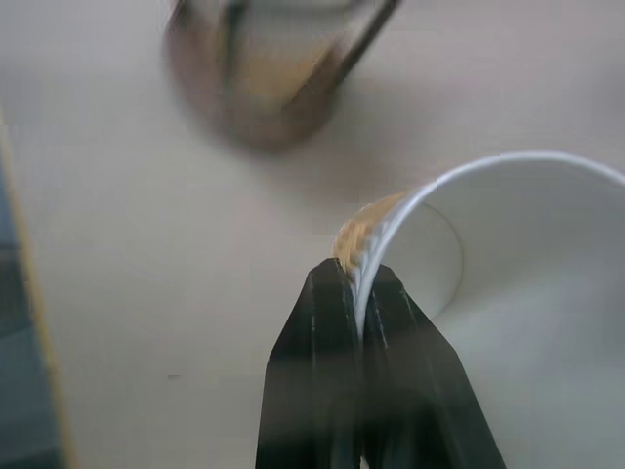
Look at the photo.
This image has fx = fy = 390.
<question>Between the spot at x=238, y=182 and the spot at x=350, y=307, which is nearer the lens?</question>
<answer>the spot at x=350, y=307</answer>
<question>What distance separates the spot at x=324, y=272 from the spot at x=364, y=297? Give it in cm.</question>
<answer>1.0 cm</answer>
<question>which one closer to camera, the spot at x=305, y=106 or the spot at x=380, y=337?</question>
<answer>the spot at x=380, y=337</answer>
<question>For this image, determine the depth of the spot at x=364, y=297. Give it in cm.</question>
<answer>7.1 cm</answer>
